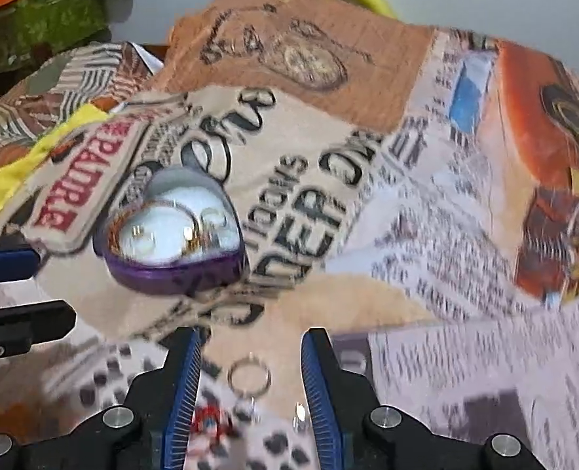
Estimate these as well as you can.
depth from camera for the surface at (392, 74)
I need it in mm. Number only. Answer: 588
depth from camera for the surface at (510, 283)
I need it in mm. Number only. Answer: 287
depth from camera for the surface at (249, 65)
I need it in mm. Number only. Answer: 511
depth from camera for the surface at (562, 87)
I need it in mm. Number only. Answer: 518
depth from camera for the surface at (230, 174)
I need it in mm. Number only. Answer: 340
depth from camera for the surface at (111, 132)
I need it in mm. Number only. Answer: 367
